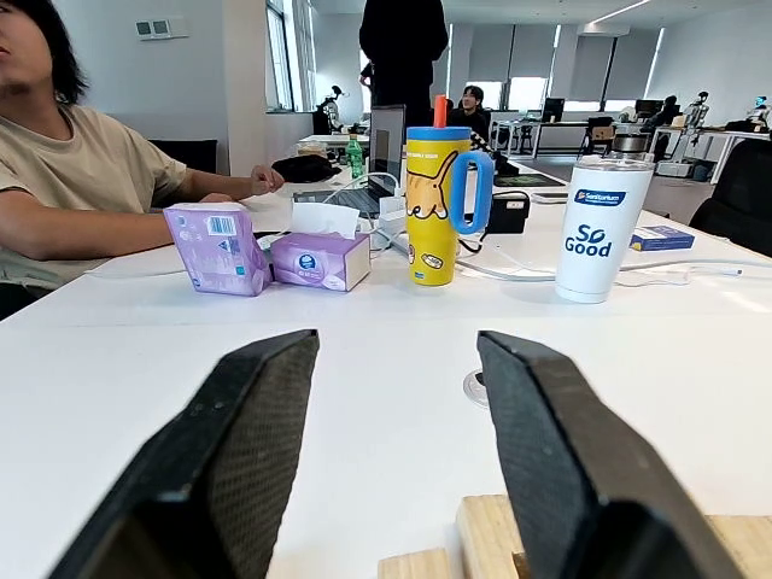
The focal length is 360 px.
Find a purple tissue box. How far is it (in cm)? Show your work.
Pixel: (331, 262)
Edge pixels: (274, 262), (370, 262)
Size in pixels = 370 - 274 = 96 px
Actual size ≈ 12.6 cm
Distance = focal length * actual size / size in pixels = 360 * 12.6 / 96 = 47.2 cm
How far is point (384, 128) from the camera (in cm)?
94.2
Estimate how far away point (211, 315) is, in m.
0.42
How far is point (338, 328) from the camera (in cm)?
39.3
